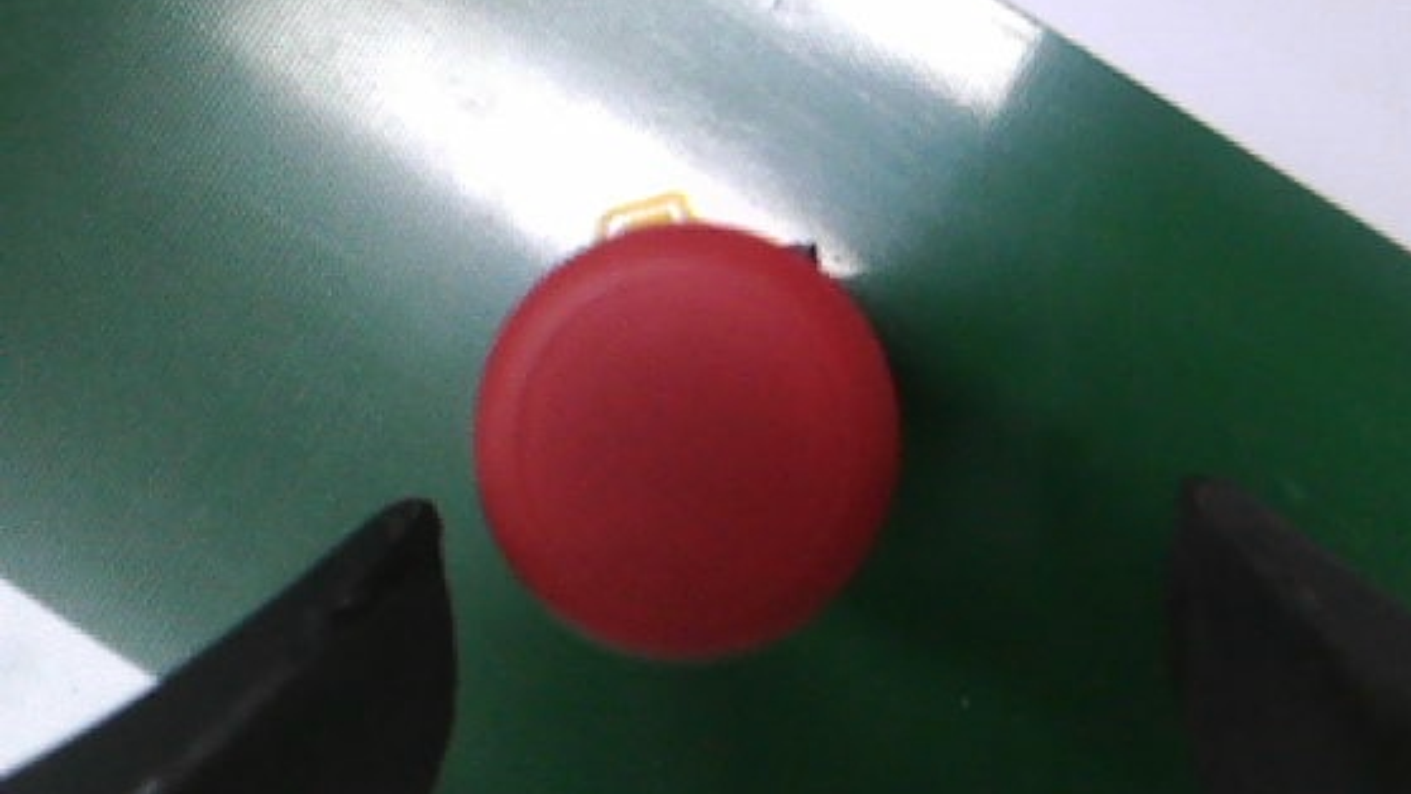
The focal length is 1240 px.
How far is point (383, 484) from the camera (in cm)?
18.3
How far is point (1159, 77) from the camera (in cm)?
25.9
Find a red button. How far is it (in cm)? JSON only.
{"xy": [689, 413], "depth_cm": 10.8}
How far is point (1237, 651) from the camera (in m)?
0.102
